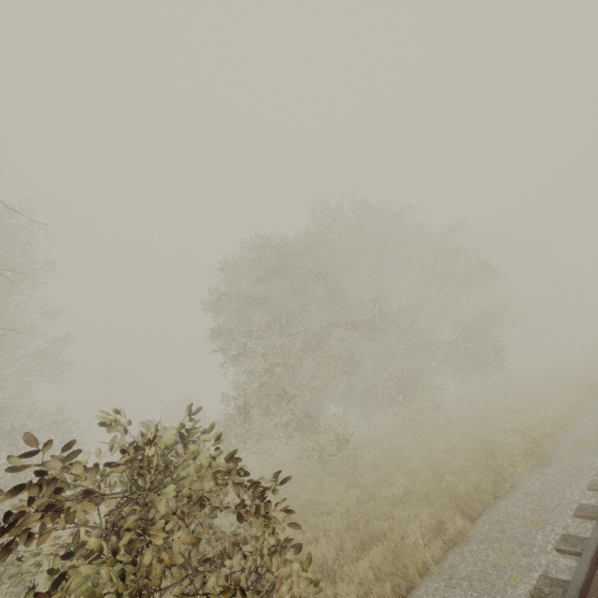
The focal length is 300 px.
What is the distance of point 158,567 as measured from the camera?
271cm

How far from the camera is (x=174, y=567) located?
3.37 meters

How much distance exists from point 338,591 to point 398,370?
13.6 m

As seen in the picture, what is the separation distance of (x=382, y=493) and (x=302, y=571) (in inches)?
204

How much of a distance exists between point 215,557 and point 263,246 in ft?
43.1

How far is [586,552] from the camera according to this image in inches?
138

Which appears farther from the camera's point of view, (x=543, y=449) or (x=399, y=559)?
(x=543, y=449)

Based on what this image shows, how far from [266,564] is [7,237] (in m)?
19.2

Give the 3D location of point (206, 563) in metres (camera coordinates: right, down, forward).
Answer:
(-1.20, 3.43, 3.87)

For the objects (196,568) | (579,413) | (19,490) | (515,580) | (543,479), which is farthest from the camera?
(579,413)

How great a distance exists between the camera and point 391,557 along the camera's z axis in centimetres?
482

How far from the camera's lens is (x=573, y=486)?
548 centimetres

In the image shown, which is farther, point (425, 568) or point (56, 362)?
point (56, 362)

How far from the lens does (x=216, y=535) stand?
13.3ft

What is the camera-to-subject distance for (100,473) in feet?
10.5

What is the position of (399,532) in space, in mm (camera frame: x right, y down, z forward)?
(2136, 4958, 6359)

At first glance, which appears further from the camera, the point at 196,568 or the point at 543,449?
the point at 543,449

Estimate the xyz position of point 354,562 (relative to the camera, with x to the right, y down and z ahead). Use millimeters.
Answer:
(999, 4725, 5371)

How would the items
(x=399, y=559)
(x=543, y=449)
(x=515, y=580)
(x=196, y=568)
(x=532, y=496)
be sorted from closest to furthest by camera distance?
(x=196, y=568) → (x=515, y=580) → (x=399, y=559) → (x=532, y=496) → (x=543, y=449)

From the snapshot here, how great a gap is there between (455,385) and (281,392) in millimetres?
23956

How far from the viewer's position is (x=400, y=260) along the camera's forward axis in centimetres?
2156
